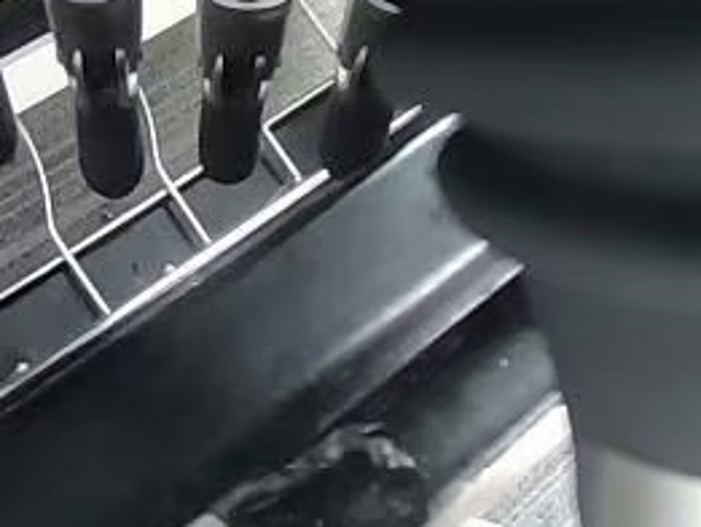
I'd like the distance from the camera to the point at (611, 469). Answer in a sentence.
The distance between the lens and the point at (611, 469) is 0.076 meters.
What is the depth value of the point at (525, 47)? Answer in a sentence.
Along the camera's viewing axis, the point at (525, 47) is 0.058 meters out.
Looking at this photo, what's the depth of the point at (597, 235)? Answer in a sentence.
From the lens, the point at (597, 235) is about 0.063 meters away.
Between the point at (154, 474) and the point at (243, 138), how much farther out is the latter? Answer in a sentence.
The additional distance from the camera to the point at (243, 138), beyond the point at (154, 474), is 0.049 meters.
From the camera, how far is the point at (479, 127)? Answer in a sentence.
The z-distance from the camera to the point at (479, 127) is 0.066 meters.
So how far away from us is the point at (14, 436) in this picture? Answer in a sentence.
The distance from the camera to the point at (14, 436) is 0.109 meters.
